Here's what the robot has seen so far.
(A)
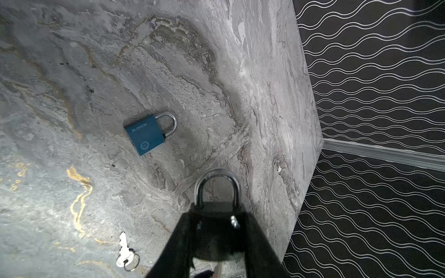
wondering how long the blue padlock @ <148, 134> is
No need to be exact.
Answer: 6 centimetres.
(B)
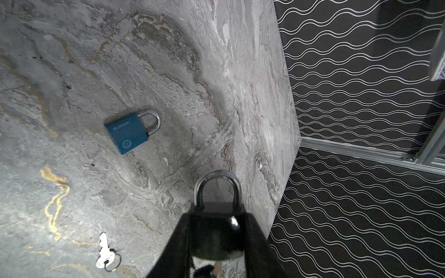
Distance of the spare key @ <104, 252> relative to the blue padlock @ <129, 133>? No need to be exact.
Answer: 14 centimetres.
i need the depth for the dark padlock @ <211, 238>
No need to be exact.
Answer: 8 centimetres.
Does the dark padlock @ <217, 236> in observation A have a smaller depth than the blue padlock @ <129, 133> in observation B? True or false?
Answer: True.
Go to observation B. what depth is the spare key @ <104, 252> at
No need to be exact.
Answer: 19 centimetres.
